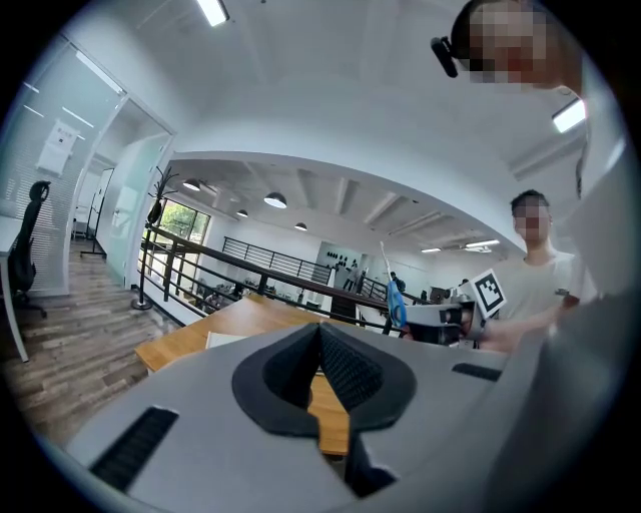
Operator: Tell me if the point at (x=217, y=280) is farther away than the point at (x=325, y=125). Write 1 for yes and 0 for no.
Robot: 1
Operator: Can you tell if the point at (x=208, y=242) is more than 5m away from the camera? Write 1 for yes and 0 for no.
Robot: 1
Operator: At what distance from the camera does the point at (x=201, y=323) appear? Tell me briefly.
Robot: About 0.58m.
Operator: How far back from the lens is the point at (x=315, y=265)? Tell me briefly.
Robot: 7.74m.
